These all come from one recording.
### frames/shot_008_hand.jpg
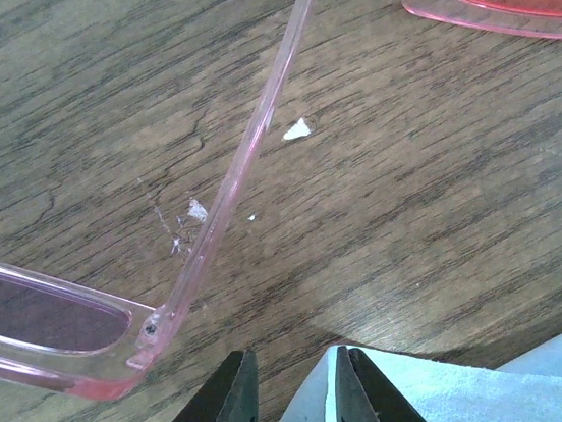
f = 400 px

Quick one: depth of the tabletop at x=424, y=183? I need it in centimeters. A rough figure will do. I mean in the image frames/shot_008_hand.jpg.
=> Maybe 12 cm.
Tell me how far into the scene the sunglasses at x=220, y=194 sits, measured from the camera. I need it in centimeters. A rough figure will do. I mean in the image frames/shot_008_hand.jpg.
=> About 12 cm from the camera.
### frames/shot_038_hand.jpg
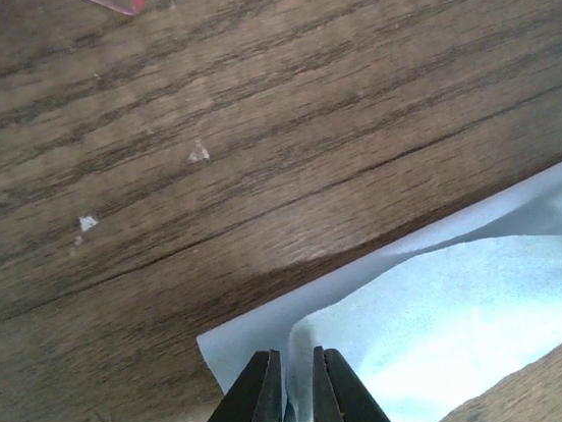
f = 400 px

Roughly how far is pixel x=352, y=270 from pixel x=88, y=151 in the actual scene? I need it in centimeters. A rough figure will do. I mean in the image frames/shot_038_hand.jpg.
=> roughly 8 cm
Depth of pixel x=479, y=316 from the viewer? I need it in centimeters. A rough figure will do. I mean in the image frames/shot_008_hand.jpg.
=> The depth is 12 cm.
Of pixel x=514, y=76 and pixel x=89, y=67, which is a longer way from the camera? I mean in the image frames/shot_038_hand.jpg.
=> Pixel x=514, y=76, it's more distant.
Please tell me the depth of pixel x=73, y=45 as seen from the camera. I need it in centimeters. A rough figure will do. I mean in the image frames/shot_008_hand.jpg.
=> Looks like 11 cm.
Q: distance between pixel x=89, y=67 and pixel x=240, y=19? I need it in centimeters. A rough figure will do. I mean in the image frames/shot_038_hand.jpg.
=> Around 4 cm, point to point.
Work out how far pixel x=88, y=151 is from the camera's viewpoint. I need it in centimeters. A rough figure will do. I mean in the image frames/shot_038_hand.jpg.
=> It's roughly 10 cm from the lens.
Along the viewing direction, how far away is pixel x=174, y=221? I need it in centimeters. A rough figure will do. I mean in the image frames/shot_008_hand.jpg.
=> It's roughly 11 cm from the lens.
